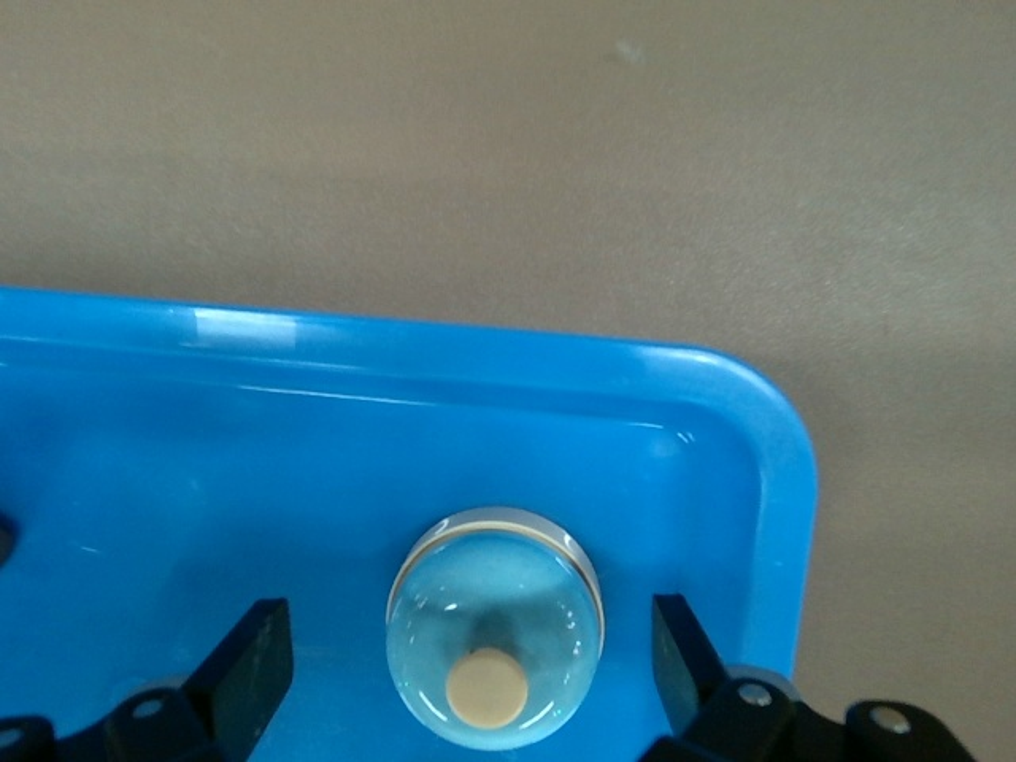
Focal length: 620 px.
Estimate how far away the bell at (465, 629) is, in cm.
16.5
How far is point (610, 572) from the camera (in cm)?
18.4
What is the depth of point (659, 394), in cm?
14.8
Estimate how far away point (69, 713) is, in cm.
20.0
